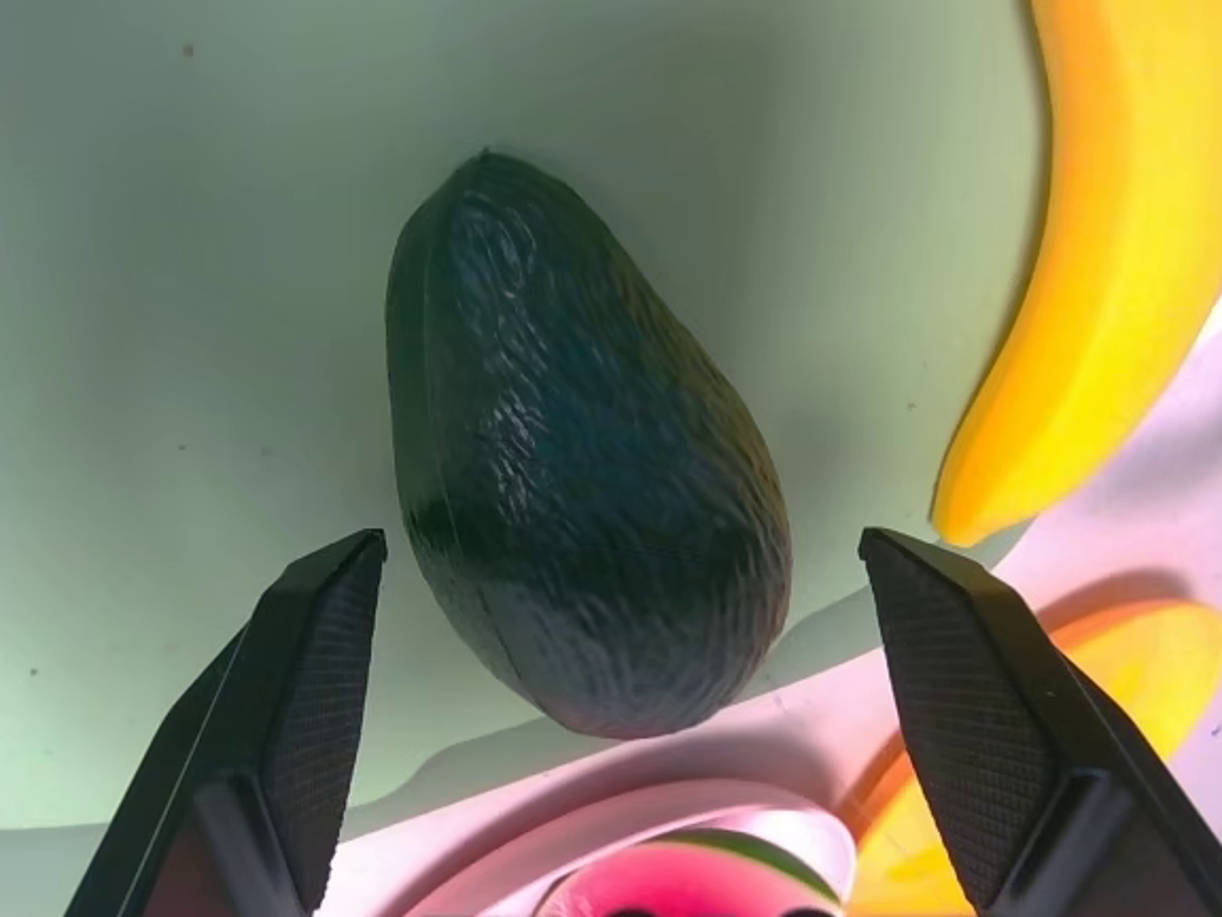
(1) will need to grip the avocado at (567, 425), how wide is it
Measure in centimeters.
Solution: Looks like 5.4 cm.
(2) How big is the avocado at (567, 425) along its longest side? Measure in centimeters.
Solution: Probably 8.8 cm.
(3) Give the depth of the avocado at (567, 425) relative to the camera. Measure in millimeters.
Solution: I'd estimate 111 mm.
